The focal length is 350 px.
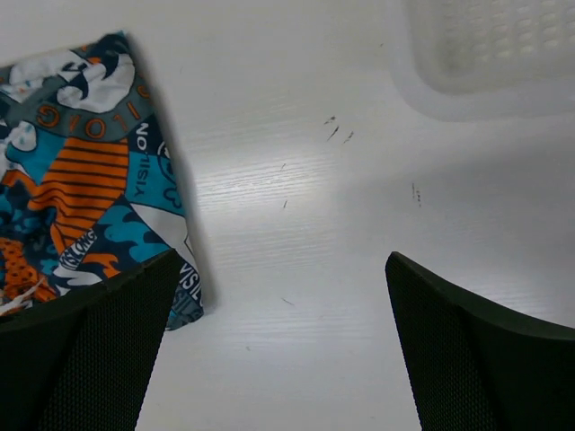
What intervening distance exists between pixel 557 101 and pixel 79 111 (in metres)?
0.409

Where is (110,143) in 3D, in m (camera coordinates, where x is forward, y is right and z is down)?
(0.334, -0.174, -0.066)

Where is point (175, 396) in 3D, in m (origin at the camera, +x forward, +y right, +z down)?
(0.409, -0.138, 0.216)

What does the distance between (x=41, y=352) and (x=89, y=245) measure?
304 millimetres

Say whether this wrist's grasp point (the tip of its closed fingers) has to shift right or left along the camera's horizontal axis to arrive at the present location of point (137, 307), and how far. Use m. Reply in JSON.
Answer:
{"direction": "left", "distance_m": 0.043}

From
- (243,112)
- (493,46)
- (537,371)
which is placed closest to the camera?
(537,371)

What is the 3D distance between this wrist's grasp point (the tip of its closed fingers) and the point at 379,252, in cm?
18.8

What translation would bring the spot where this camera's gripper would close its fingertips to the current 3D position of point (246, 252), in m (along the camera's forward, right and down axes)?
(0.203, -0.041, 0.021)

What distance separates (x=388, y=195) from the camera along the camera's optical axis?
1.003ft

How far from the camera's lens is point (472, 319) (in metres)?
0.078

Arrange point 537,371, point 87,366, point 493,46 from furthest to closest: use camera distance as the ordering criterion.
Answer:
point 493,46 → point 87,366 → point 537,371

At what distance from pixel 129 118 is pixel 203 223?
12.1 cm

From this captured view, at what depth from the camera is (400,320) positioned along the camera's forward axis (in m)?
0.128

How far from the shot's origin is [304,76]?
30.5 cm

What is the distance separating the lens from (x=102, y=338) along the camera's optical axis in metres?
0.091

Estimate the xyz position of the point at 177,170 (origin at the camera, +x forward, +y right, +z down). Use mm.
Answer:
(353, -117, -43)

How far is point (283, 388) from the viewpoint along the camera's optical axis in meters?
0.370

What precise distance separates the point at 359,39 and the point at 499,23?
0.102 m

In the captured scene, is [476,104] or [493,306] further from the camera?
[476,104]

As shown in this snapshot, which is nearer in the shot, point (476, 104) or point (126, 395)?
point (126, 395)

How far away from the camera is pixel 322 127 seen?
30.9 cm

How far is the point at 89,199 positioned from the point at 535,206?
0.392 metres

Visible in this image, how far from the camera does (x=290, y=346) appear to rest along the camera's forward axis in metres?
0.359

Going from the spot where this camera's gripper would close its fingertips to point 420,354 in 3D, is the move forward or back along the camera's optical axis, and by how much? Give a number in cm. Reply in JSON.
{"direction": "back", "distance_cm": 4.2}

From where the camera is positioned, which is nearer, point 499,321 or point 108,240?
point 499,321

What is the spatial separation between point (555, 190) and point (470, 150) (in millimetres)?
70

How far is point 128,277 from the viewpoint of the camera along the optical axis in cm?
10.9
